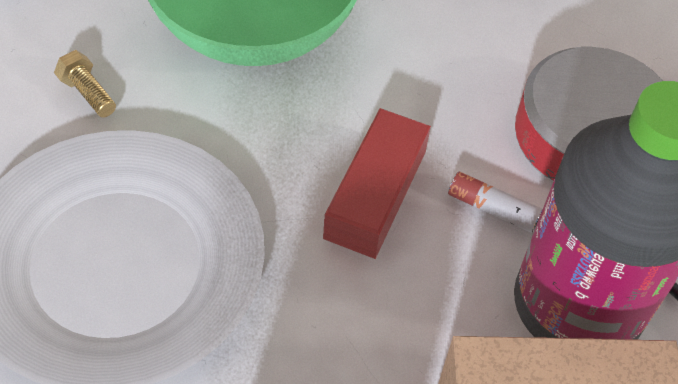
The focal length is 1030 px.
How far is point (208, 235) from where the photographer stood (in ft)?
1.767

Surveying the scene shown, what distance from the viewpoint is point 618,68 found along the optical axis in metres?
0.581

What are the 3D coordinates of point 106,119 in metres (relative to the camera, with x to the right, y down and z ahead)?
(-0.133, -0.041, 0.587)

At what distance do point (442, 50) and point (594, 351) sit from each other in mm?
245

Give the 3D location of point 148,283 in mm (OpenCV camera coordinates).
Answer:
(-97, 47, 525)

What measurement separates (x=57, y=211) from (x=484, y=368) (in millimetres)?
245

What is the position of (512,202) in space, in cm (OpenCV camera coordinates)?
(9.3, 0.6, 55.1)

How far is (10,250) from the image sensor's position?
0.525 metres

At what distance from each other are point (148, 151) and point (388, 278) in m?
0.147

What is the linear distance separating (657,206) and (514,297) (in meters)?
0.130

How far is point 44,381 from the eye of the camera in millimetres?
480

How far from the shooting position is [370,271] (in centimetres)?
54.0

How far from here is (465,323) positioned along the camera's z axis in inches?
20.68

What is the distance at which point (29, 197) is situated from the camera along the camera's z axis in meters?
0.542

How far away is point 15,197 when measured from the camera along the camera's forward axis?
21.24 inches

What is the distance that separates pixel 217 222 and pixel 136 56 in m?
0.135

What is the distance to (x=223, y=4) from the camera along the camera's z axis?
637 mm
